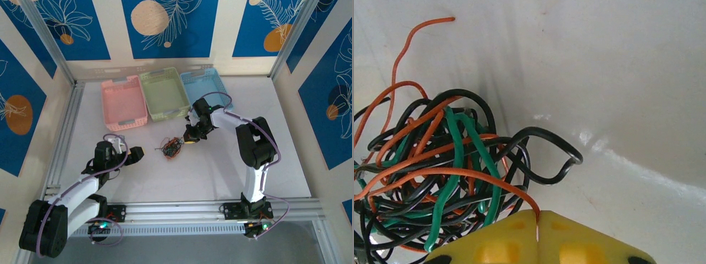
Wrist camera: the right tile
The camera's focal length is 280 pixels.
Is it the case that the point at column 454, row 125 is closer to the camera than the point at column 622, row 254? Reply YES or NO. NO.
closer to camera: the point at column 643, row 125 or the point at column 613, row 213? The point at column 643, row 125.
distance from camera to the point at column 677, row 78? Around 0.084m.
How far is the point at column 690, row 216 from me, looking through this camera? Around 0.098m.
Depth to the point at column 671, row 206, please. Around 0.101m.
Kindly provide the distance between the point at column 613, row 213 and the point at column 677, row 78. Around 0.061m.
